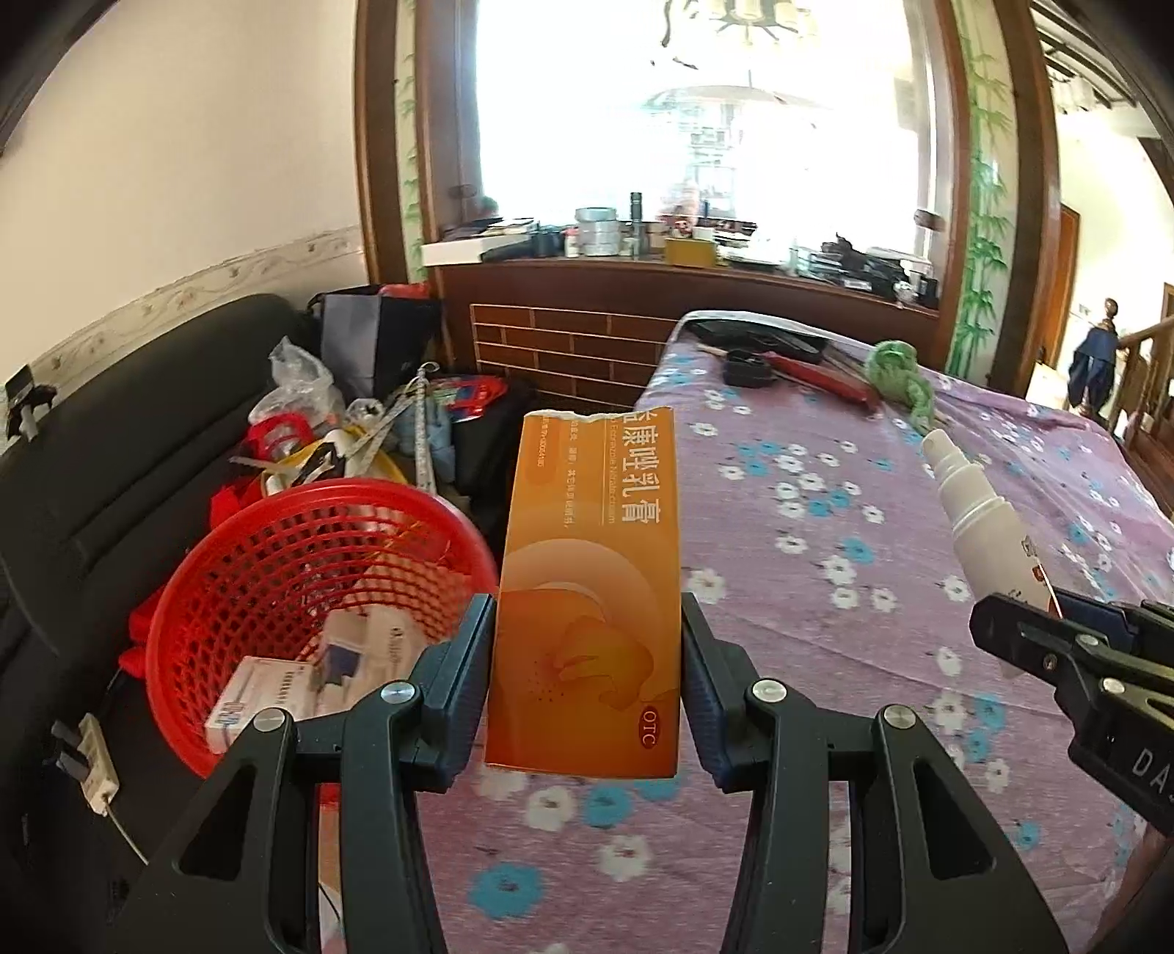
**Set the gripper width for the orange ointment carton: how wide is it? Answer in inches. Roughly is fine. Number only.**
2

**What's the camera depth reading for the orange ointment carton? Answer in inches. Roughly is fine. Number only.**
4

